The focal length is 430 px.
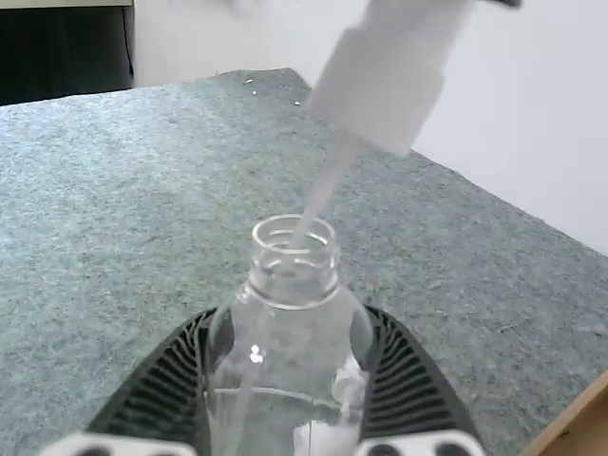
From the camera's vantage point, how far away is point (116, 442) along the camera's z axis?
0.236 feet

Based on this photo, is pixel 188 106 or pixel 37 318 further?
pixel 188 106

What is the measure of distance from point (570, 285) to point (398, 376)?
325mm

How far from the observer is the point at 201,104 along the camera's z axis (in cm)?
49.5

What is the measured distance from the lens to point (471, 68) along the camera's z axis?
0.45 m

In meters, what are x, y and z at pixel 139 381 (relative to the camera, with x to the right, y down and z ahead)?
(-0.036, 0.031, 0.089)

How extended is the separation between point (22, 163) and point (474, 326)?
1.304 ft

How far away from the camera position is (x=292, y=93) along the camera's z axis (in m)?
0.56

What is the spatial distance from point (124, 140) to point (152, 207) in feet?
0.37

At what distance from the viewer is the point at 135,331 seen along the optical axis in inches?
10.44

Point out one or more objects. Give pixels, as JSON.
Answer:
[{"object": "clear bottle", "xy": [289, 314]}]

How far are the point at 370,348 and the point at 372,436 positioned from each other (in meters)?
0.03

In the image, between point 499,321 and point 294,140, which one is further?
point 294,140

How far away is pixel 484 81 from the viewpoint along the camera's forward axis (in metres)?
0.44

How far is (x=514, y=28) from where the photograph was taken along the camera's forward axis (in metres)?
0.41

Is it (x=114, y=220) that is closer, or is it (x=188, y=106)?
(x=114, y=220)

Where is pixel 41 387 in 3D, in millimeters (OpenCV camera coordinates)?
(-148, 86, 233)

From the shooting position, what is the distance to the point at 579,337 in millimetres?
311
